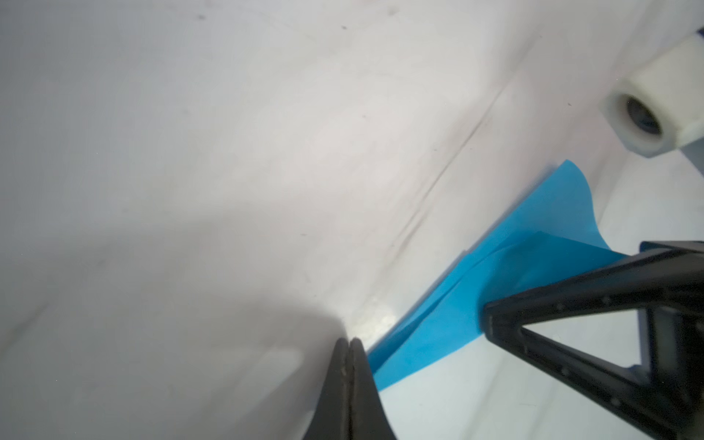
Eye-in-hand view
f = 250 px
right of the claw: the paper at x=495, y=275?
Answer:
Yep
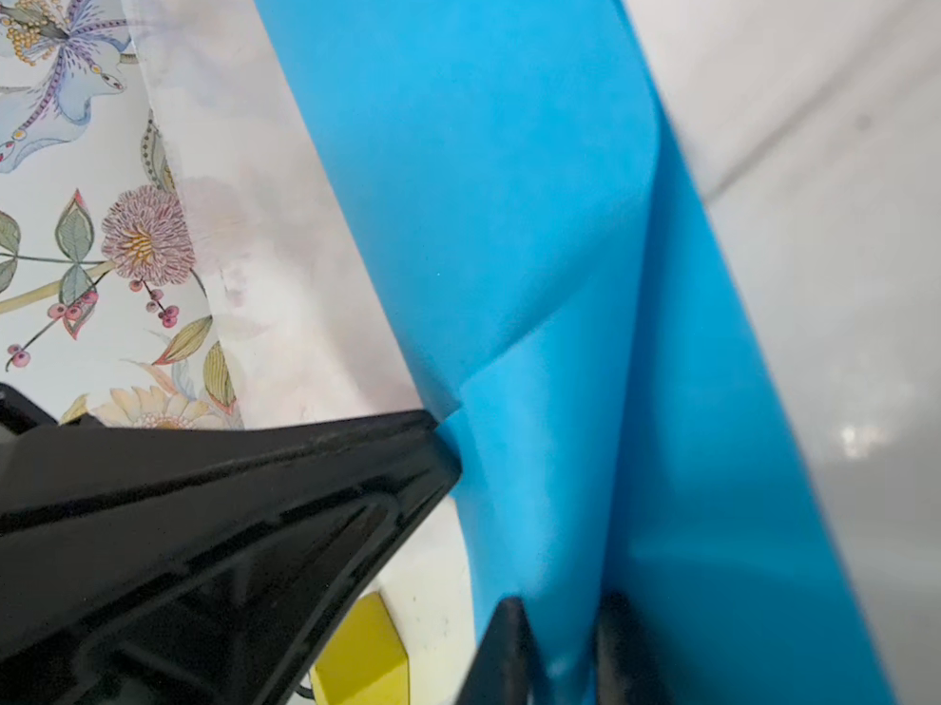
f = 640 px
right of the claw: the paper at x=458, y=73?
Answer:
Nope
